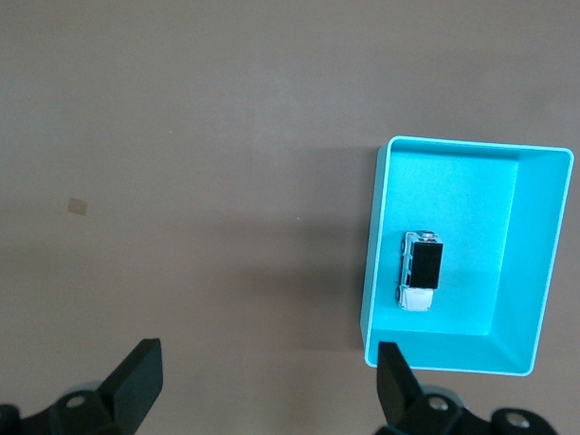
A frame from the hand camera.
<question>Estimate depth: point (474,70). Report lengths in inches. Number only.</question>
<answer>21.4</answer>
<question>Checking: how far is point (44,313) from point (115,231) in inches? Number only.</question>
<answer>7.6</answer>
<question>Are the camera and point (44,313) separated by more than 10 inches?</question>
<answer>Yes.</answer>
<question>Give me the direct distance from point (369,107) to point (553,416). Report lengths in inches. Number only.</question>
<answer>24.5</answer>
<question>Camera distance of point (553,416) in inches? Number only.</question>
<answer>24.6</answer>
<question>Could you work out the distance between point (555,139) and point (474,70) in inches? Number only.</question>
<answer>6.6</answer>
